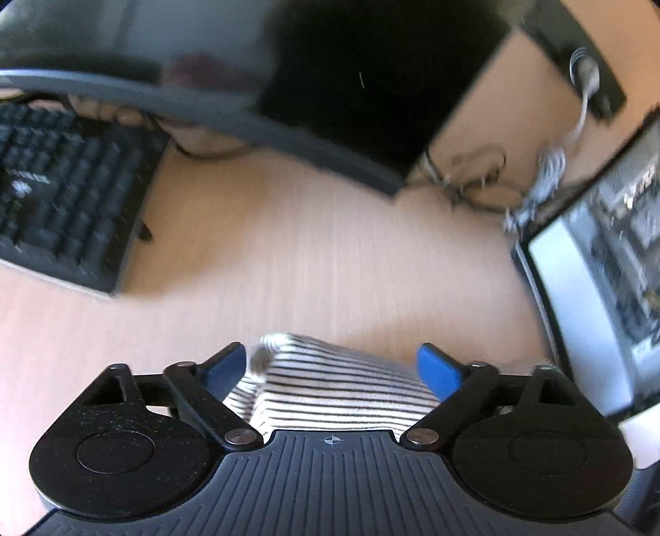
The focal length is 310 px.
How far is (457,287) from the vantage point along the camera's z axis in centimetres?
35.1

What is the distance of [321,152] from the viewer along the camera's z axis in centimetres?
18.7

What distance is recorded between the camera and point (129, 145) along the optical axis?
174 mm

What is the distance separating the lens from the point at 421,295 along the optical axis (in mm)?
308

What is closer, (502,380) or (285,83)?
(502,380)

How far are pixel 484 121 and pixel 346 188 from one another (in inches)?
8.91

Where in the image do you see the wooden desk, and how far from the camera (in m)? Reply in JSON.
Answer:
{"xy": [309, 248], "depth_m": 0.274}

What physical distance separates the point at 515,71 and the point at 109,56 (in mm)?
440

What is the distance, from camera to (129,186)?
0.169 meters

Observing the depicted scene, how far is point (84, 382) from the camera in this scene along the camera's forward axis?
13.0cm

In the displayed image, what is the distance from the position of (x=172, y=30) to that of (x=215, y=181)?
0.516ft

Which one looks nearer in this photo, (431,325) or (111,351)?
(111,351)

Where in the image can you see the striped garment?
(330, 384)

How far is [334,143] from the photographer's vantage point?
0.600ft

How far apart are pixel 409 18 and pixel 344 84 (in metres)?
0.057

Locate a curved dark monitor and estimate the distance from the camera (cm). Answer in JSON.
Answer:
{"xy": [330, 62], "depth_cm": 14.4}

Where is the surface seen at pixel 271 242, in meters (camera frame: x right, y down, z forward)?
(-0.050, -0.023, 0.258)

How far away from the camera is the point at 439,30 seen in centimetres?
12.5

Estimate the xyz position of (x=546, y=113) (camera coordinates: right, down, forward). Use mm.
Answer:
(322, -232, 327)

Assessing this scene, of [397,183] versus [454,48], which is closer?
[454,48]

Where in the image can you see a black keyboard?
[62,198]
